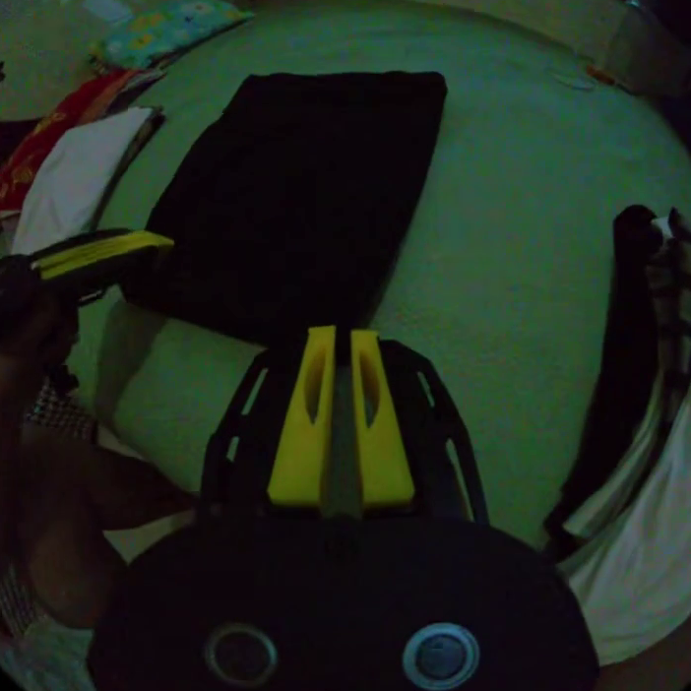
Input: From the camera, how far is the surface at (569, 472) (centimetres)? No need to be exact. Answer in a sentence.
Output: From the lens, the surface at (569, 472) is about 22 centimetres away.
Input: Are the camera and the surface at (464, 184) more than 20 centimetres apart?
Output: Yes.
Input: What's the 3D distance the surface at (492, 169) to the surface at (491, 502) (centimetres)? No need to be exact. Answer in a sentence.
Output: The surface at (492, 169) and the surface at (491, 502) sit about 40 centimetres from each other.
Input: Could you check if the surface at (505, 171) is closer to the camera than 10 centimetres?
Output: No.
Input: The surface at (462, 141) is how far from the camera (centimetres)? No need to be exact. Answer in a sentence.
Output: The surface at (462, 141) has a depth from the camera of 32 centimetres.
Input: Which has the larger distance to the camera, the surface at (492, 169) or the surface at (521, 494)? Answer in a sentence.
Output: Of the surface at (492, 169) and the surface at (521, 494), the more distant from the viewpoint is the surface at (492, 169).
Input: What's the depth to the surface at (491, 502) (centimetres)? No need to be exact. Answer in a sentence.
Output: The camera's distance to the surface at (491, 502) comes out to 22 centimetres.
